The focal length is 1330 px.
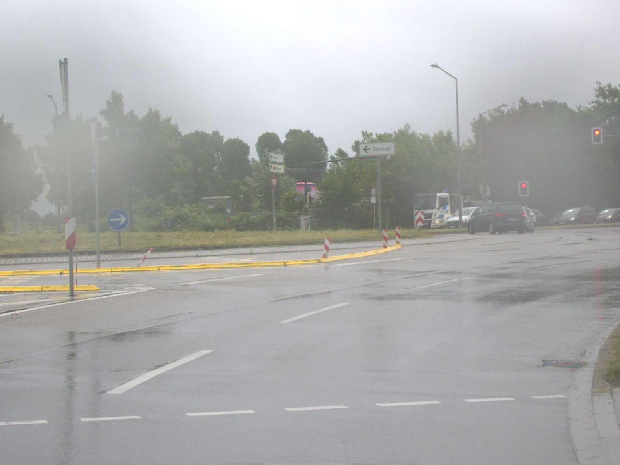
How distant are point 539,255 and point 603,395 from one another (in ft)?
69.7

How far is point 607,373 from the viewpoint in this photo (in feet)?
38.0

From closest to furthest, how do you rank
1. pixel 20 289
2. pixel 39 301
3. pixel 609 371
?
pixel 609 371
pixel 39 301
pixel 20 289

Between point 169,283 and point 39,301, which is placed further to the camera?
point 169,283

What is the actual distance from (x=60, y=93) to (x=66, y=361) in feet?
13.7

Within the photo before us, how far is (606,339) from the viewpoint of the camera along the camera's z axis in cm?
1442

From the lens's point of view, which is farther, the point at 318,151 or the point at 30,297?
the point at 318,151

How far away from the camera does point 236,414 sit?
9.45m

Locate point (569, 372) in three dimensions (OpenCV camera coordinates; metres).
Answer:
(2.34, 1.26, 12.03)

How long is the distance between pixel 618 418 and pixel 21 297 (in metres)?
13.1

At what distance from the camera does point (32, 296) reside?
20730 mm

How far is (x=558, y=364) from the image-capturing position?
1255cm

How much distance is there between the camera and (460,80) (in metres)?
45.0

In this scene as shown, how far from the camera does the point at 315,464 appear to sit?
25.7 ft

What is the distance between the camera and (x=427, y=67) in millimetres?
45076

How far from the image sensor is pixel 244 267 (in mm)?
28054

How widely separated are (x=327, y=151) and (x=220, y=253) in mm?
13224

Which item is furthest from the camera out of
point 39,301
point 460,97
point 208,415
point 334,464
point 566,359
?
point 460,97

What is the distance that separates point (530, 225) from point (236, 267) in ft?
133

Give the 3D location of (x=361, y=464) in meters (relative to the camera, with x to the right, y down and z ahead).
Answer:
(0.30, 1.34, 7.78)

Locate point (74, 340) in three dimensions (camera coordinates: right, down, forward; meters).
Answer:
(-3.72, 1.69, 20.93)

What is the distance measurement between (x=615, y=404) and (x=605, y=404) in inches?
5.5

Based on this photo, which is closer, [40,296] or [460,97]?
[40,296]
